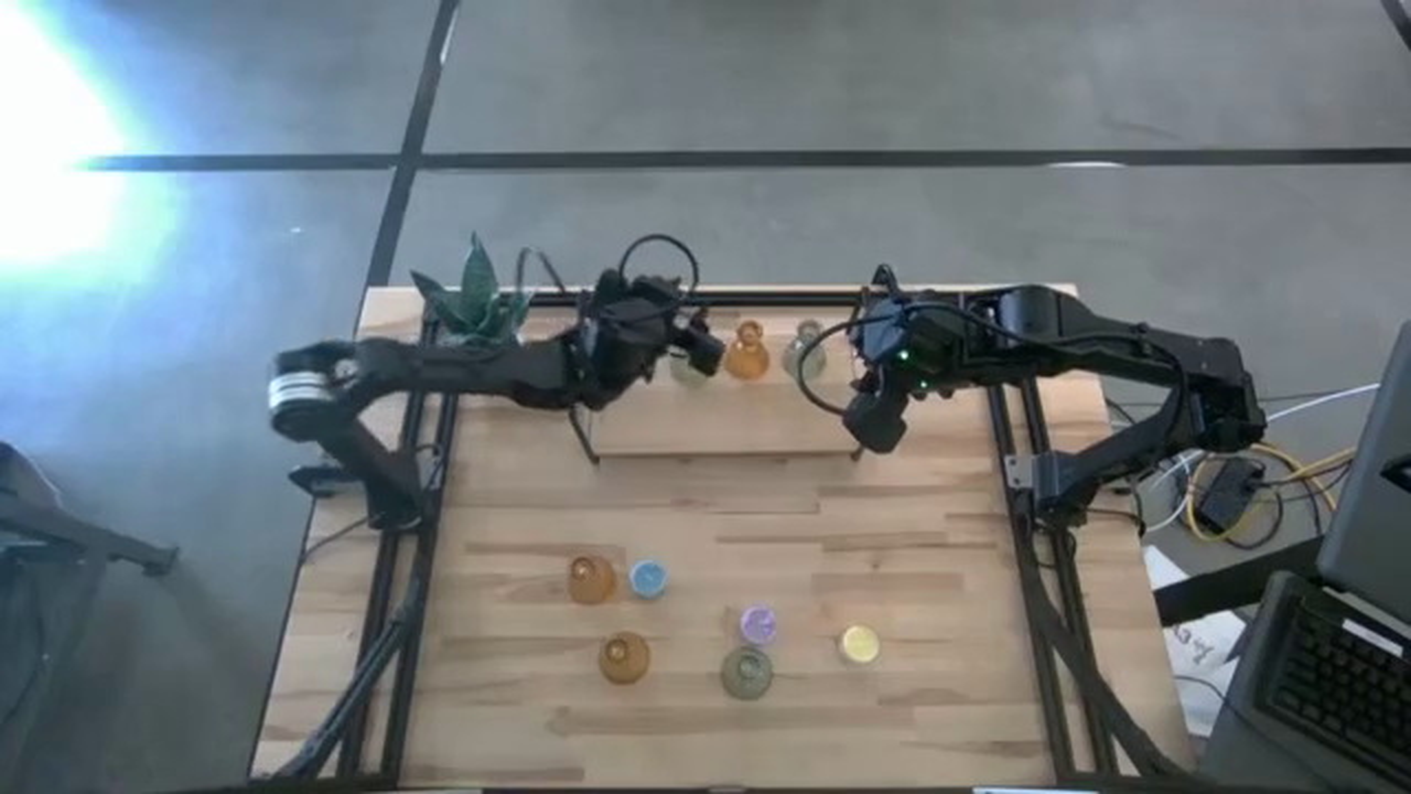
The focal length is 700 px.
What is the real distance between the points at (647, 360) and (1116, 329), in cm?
48.3
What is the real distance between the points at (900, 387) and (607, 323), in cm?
31.7
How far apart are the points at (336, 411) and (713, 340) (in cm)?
41.2
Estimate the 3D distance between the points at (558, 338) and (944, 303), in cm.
43.2
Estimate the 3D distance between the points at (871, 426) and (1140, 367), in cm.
24.5
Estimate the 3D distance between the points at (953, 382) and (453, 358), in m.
0.502
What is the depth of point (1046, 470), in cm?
90.7
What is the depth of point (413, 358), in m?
0.701
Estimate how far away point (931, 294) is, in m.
0.772
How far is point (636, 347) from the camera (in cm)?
73.7
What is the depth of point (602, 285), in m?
0.874
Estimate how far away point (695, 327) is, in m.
0.867
